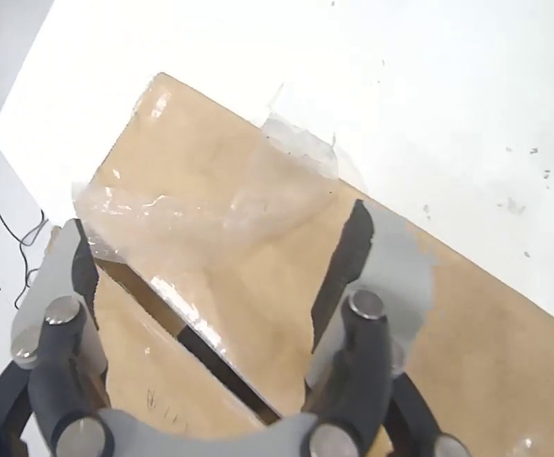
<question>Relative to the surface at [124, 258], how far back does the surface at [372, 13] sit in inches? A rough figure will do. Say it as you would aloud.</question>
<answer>Five inches.</answer>
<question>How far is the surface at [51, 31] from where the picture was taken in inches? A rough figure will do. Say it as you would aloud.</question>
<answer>Eighteen inches.</answer>
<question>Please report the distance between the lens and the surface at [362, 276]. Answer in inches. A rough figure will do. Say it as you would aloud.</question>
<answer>Four inches.</answer>
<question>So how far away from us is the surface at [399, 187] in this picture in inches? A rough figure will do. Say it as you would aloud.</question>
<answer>Thirteen inches.</answer>
